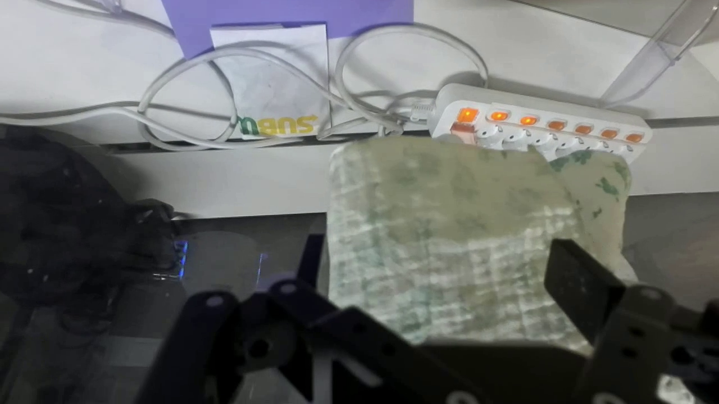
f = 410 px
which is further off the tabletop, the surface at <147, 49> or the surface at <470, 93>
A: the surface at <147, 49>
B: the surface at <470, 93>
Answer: B
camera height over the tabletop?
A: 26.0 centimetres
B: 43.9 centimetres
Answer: B
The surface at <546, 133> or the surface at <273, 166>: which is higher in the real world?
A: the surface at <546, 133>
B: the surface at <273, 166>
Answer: A
